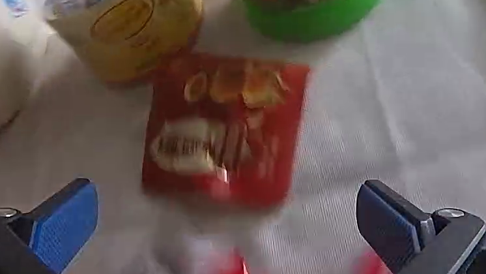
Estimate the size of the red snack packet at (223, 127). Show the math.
Real span ≈ 6.6 cm
Edges: (212, 198), (234, 58)
Span in pixels = √((234 - 212)² + (198 - 58)²) = 142 px
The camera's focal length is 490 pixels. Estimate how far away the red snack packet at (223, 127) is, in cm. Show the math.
Depth = focal length × real span / span in pixels = 490 × 6.6 / 142 = 22.8 cm
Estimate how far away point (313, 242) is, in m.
0.184
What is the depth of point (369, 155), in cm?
19.5
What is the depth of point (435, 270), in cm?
6.9
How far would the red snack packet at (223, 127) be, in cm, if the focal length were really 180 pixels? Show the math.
Depth = focal length × real span / span in pixels = 180 × 6.6 / 142 = 8.4 cm
